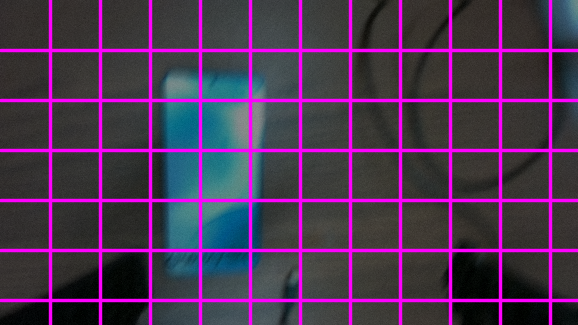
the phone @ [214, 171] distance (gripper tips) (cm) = 15
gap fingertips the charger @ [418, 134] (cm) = 23
